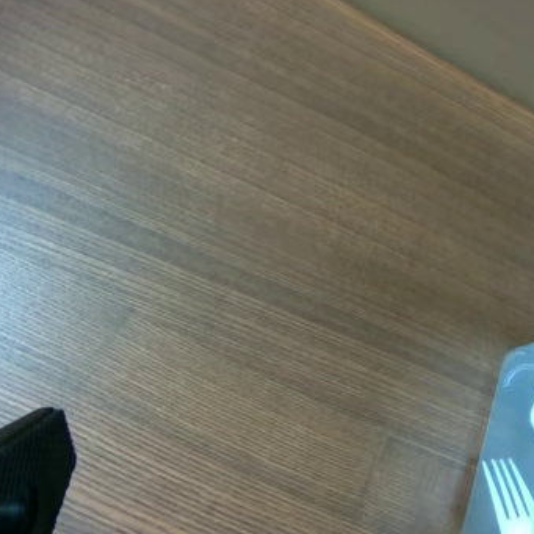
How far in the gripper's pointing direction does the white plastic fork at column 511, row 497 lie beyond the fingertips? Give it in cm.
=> ~14.1cm.
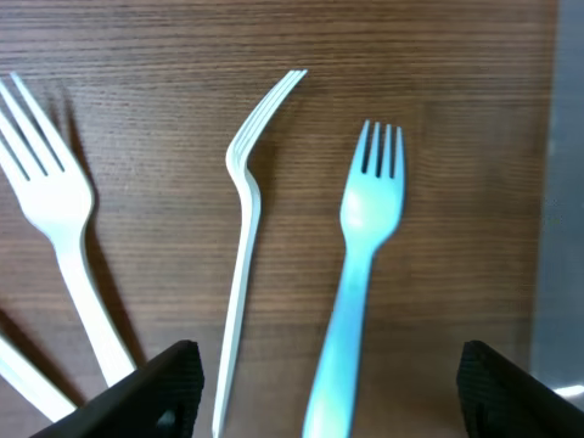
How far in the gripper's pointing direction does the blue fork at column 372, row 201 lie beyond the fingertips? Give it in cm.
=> ~8.5cm.
